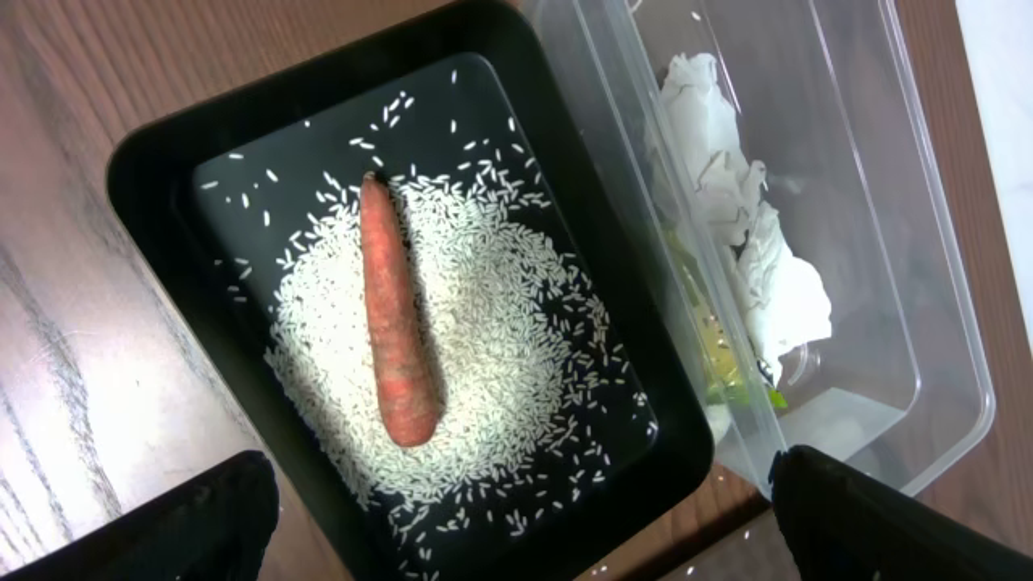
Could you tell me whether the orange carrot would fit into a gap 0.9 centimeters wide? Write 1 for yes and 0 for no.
0
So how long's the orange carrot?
12.6 centimeters.
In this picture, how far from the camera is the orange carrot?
25.0 centimeters.
